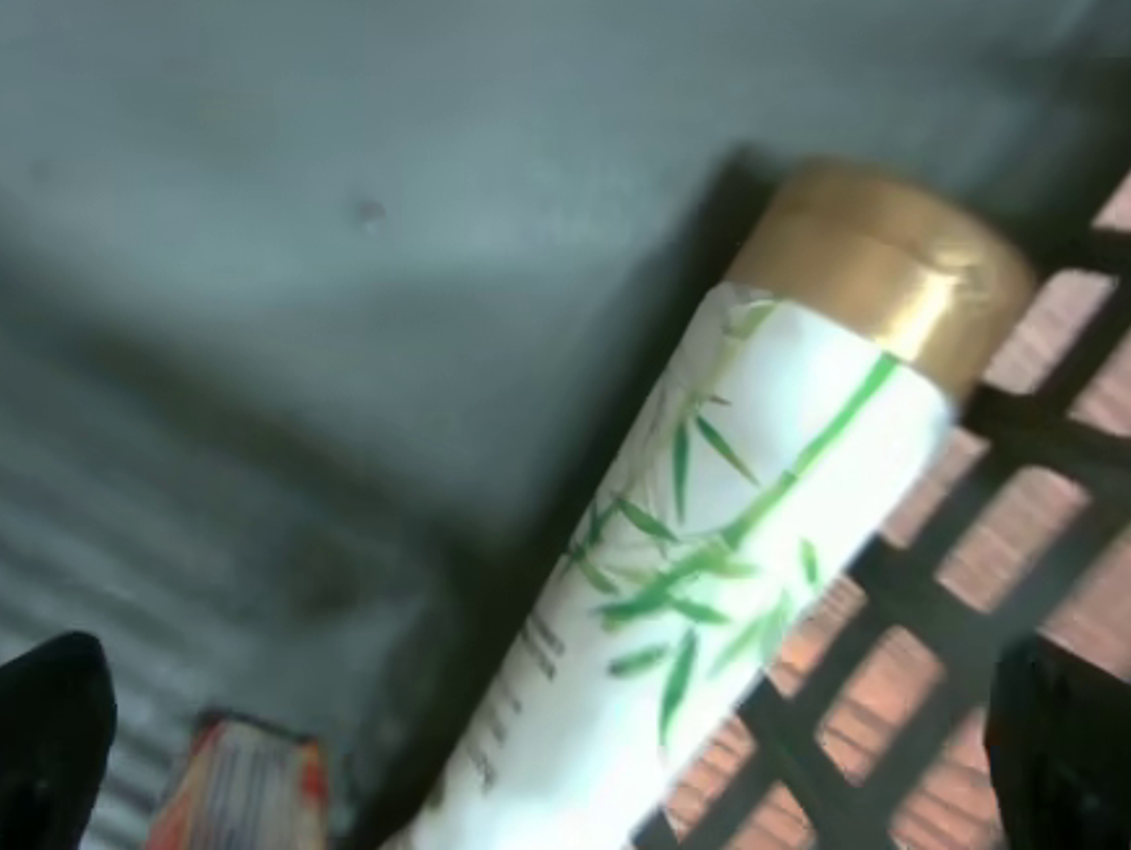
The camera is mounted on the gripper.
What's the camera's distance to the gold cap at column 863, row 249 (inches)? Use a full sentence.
From where the picture was taken, the gold cap at column 863, row 249 is about 5.4 inches away.
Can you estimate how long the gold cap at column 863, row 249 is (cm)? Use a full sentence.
The maximum extent of the gold cap at column 863, row 249 is roughly 4.4 centimeters.
